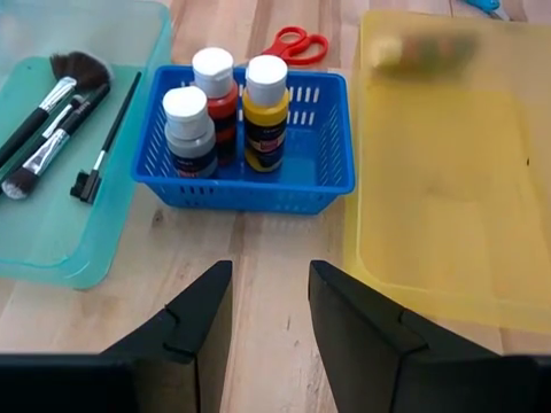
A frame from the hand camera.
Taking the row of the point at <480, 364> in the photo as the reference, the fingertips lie above it.
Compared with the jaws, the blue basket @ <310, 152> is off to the right.
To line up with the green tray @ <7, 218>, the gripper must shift left.
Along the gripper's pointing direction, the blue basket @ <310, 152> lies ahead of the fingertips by 23.3 cm.
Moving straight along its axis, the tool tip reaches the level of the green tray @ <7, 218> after 18.4 cm.
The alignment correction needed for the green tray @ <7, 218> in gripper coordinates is 20.0 cm left and 5.4 cm down.
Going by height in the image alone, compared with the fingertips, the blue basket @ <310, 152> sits higher.
